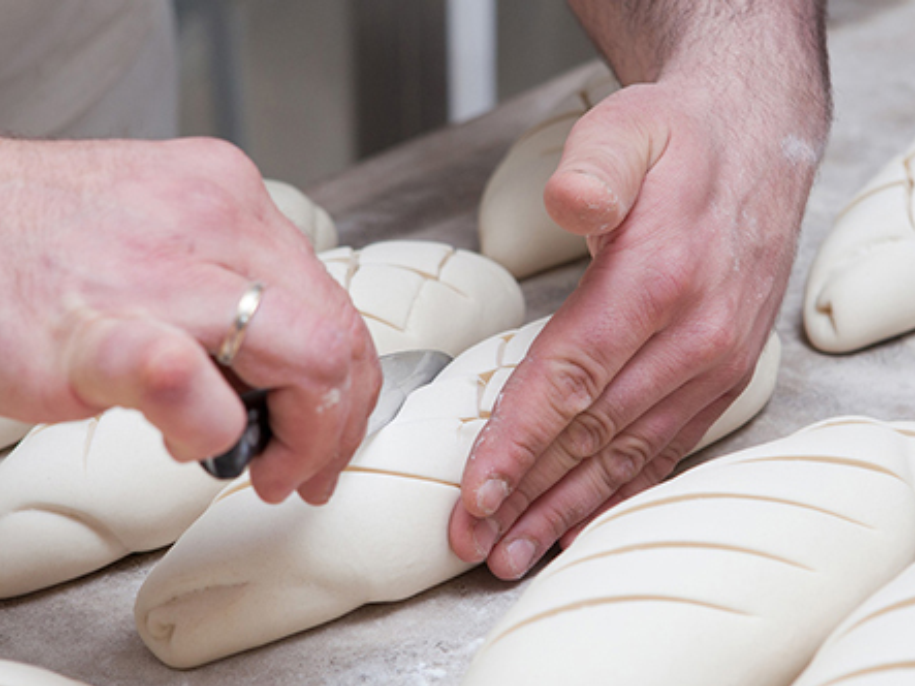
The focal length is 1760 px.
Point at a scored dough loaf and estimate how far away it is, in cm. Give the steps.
Pixel: (352, 532)
Edge pixels: (147, 637), (773, 339)
Size in the image = sqrt((773 - 147)^2 + (637 - 339)^2) = 693 px
True size ≈ 24.0 cm
Depth = focal length * true size / size in the image = 1760 * 24.0 / 693 = 61.0 cm
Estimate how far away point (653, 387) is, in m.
0.640
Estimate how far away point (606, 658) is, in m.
0.535
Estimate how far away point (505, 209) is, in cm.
83.6
